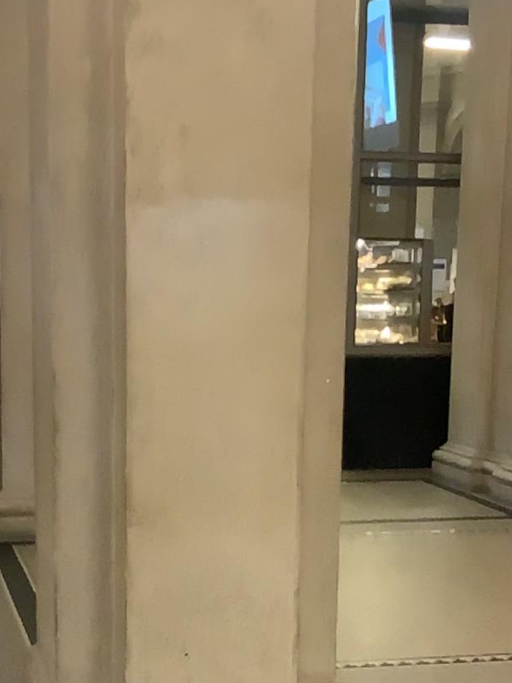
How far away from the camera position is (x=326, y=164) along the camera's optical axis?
13.2 feet

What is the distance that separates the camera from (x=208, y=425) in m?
3.77

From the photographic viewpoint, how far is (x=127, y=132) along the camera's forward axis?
368 centimetres

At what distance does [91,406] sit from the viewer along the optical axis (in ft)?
12.3

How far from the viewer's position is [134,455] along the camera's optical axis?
12.2 feet

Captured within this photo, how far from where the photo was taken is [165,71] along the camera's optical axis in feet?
12.1

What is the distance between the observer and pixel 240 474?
12.5 feet

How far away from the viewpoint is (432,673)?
4829mm

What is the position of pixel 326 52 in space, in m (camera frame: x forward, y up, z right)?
(3.98, 0.83, 0.20)

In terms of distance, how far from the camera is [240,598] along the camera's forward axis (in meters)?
3.85
